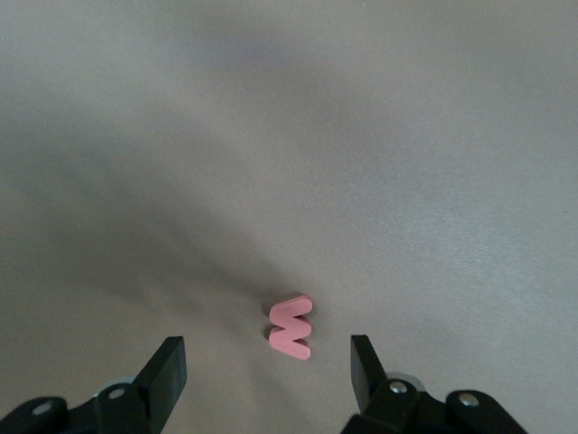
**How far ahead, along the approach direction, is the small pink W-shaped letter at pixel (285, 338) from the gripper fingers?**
1.5 in or so.

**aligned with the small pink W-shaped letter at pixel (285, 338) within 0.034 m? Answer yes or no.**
Yes

